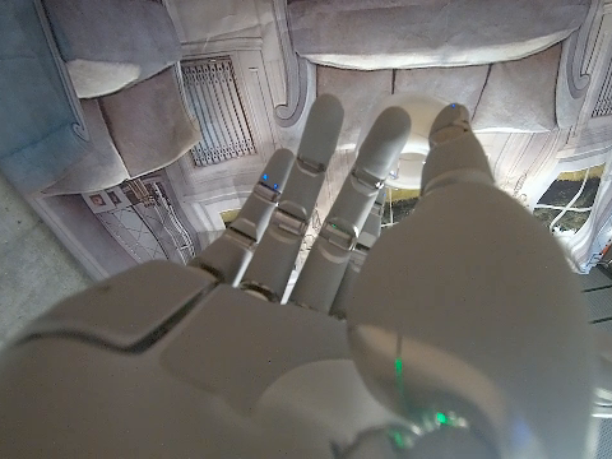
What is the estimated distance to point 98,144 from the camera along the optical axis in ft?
2.012

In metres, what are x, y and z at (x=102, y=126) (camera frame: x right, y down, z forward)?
(-0.383, -0.180, 0.597)

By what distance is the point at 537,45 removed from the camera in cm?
52.6

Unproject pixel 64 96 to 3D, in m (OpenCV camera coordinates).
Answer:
(-0.422, -0.216, 0.562)

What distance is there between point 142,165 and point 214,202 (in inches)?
6.28

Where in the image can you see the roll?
(416,166)

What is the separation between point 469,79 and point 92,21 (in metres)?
0.678

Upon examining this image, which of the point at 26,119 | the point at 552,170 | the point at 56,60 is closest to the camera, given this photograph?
the point at 56,60

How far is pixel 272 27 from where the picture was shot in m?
0.515

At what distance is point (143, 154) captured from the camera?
0.652 meters

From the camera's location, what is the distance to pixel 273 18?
0.507m

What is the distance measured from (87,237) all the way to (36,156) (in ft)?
0.615

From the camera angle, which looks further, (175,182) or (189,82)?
(175,182)

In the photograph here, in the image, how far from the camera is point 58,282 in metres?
0.794

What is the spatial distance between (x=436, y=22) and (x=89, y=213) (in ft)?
2.654

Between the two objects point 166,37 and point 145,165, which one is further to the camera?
point 145,165

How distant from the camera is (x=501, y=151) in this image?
0.667 m

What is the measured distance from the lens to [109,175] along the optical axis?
2.138 ft
